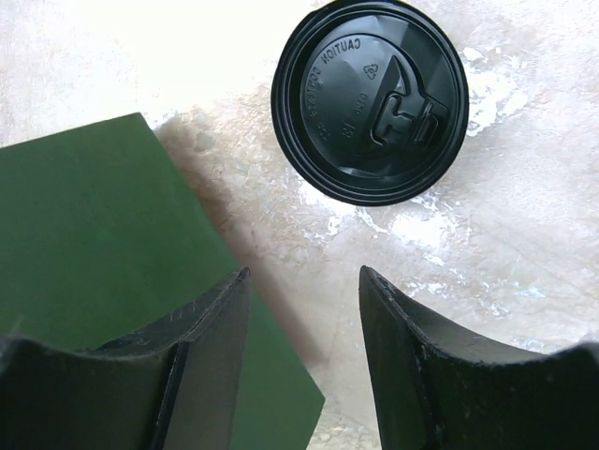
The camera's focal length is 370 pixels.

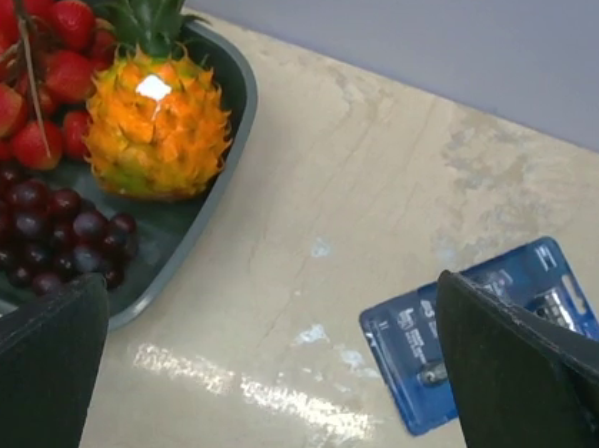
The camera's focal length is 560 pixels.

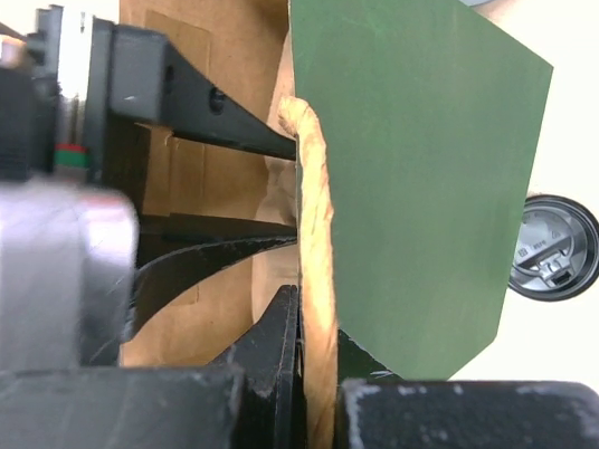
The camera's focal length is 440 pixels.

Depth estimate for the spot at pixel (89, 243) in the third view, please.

66 mm

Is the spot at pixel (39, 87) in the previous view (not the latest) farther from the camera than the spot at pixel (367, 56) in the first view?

yes

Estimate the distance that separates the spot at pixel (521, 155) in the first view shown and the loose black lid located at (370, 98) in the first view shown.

86 mm

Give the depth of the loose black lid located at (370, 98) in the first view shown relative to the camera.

172 mm

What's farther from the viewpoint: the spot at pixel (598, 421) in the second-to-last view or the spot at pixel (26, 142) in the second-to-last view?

the spot at pixel (26, 142) in the second-to-last view

